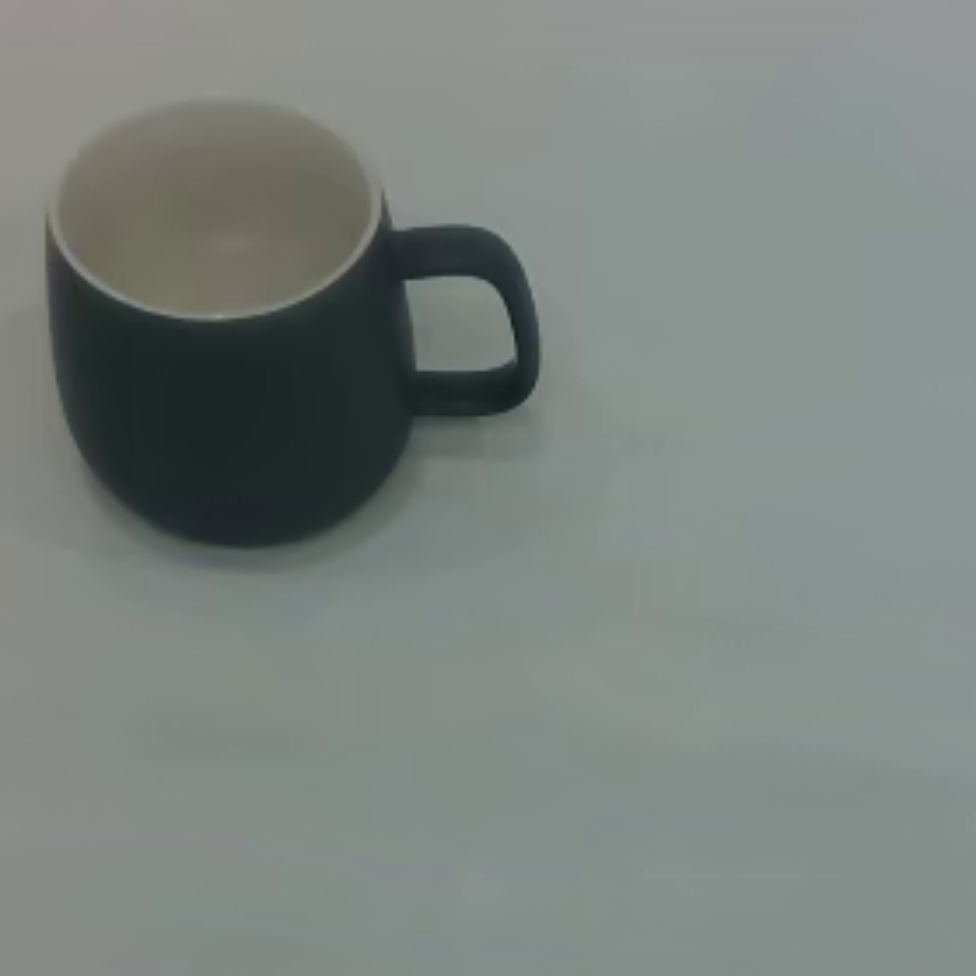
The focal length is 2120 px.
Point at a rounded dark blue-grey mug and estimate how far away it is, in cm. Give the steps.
Location: (229, 257)
Edge pixels: (140, 112), (380, 482)
Size in the image = sqrt((380 - 140)^2 + (482 - 112)^2) = 441 px
Real size ≈ 11.0 cm
Depth = focal length * real size / size in the image = 2120 * 11.0 / 441 = 52.9 cm
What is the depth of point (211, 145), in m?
0.551
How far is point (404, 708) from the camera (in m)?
0.554
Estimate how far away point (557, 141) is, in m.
0.666
